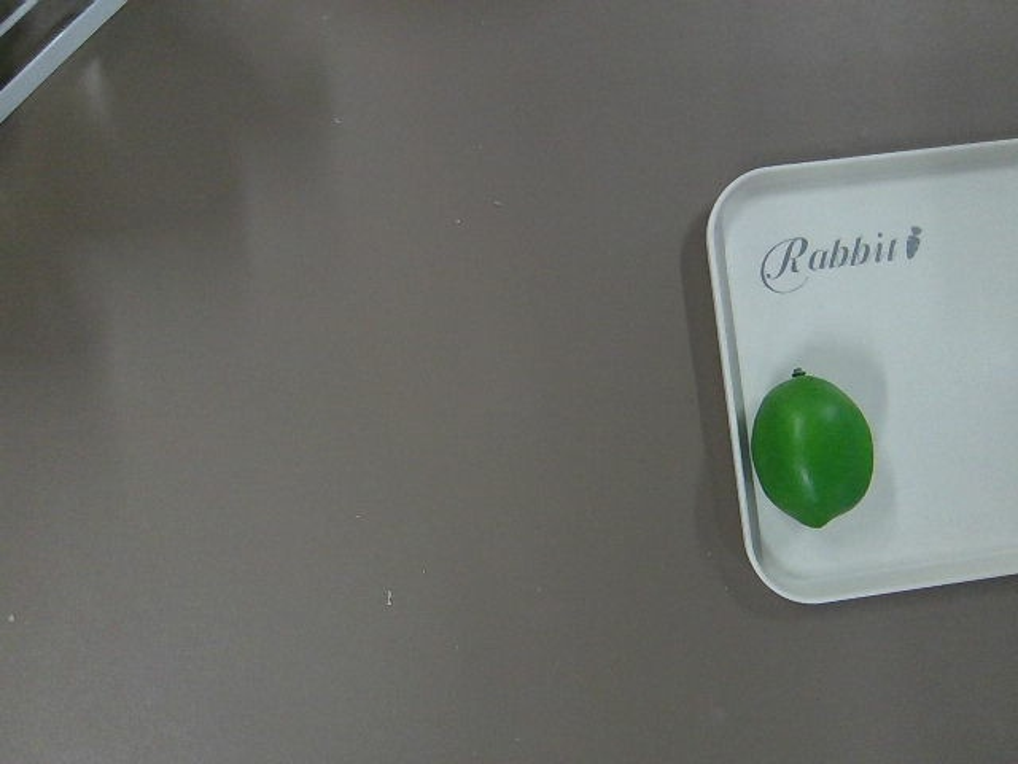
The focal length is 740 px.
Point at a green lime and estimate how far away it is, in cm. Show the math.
Location: (813, 452)
Opposite edges: (762, 401), (860, 499)
Size in pixels = sqrt((860 - 762)^2 + (499 - 401)^2) = 139 px
Physical size ≈ 6.2 cm
Depth = focal length * physical size / size in pixels = 740 * 6.2 / 139 = 33.0 cm
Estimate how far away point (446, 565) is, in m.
0.375
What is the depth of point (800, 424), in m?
0.340
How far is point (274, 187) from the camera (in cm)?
37.2
